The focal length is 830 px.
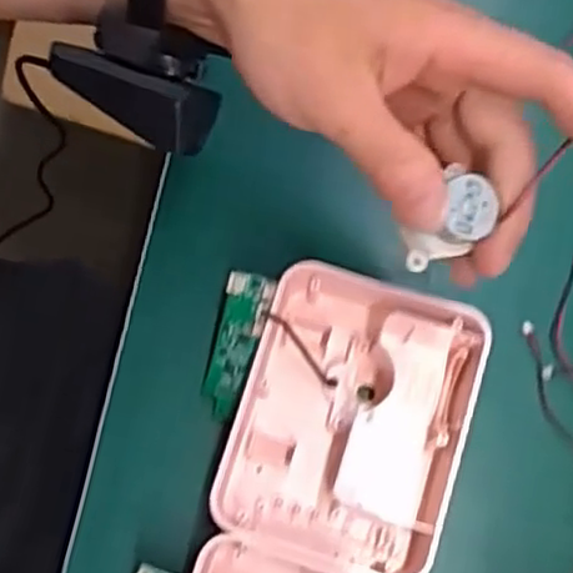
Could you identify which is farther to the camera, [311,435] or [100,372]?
[100,372]

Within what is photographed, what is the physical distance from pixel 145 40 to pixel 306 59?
0.074 m

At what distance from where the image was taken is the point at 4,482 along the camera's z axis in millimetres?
489

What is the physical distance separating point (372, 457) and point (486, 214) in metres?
0.146

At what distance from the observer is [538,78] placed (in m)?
0.286

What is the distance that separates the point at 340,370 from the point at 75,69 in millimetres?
184

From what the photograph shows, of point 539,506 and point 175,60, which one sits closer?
point 175,60

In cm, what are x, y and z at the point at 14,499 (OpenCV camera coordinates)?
(-16.4, 12.9, 48.4)

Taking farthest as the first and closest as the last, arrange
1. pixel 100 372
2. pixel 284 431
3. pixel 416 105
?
pixel 100 372
pixel 284 431
pixel 416 105

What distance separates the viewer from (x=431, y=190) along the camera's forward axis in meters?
0.295

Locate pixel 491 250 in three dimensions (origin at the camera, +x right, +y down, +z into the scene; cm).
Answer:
(7.4, -1.3, 30.6)

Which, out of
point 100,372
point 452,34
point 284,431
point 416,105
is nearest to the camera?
point 452,34

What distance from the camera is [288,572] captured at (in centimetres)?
37.8

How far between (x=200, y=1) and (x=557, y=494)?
0.945 feet

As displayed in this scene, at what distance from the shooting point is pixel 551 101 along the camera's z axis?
0.943 ft

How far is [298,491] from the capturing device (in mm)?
391

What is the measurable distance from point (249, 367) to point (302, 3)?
16.6cm

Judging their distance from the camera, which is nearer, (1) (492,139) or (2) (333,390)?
(1) (492,139)

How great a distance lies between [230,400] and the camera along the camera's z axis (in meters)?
0.394

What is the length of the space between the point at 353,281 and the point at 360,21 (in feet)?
0.418

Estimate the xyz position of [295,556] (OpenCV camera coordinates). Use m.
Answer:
(0.004, 0.115, 0.348)

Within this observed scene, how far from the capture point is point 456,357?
39.6 centimetres

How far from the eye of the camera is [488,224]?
0.304 meters
